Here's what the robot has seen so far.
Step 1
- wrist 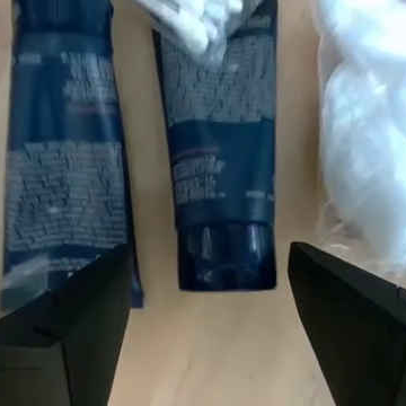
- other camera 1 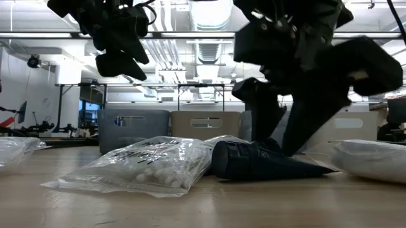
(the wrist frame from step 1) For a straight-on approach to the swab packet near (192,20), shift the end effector 0.8 cm to the left and 6.8 cm up.
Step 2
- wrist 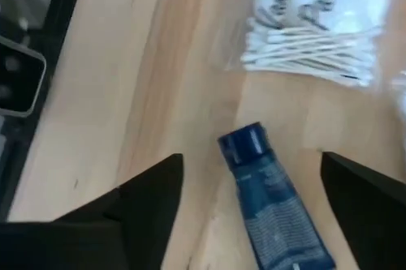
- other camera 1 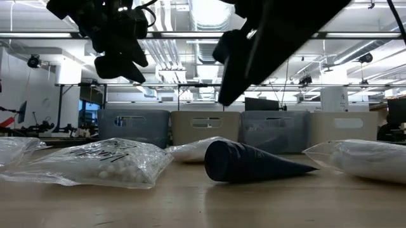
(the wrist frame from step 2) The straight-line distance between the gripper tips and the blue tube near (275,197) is 4.9 cm.
